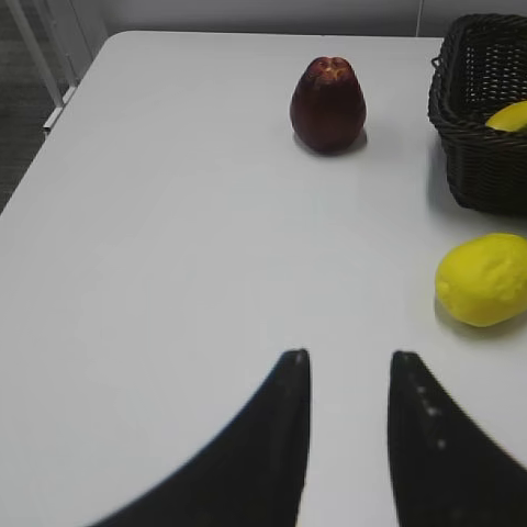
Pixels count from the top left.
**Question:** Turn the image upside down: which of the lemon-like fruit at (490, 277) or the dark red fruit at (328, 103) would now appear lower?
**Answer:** the dark red fruit

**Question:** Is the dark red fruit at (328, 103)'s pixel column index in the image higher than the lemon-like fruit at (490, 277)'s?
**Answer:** no

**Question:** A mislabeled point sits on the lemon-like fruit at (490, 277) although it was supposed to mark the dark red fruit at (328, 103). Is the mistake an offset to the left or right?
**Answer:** right

